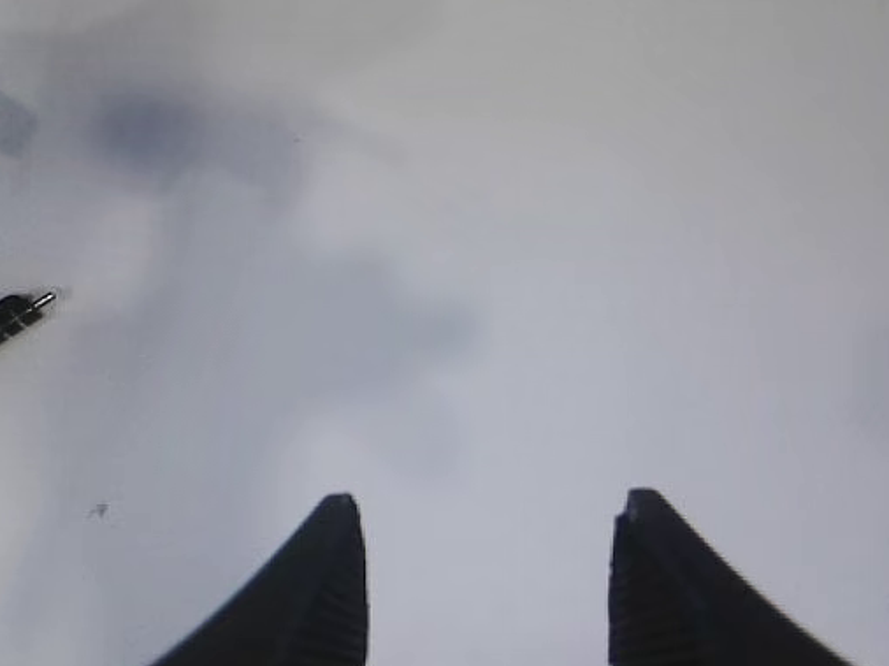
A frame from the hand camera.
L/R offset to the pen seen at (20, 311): 7.7 in left
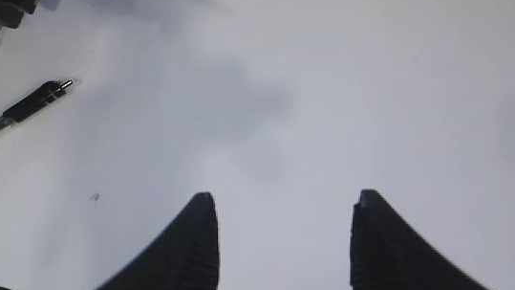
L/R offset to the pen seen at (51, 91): 7.2 in left
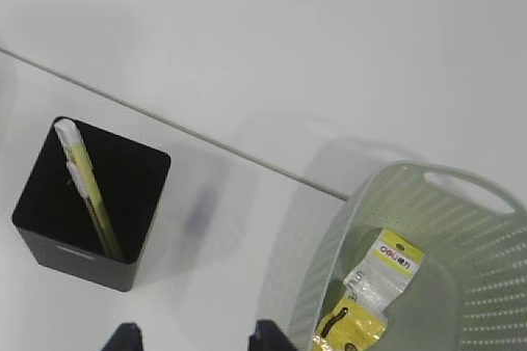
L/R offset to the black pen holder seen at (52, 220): 3.4 in left
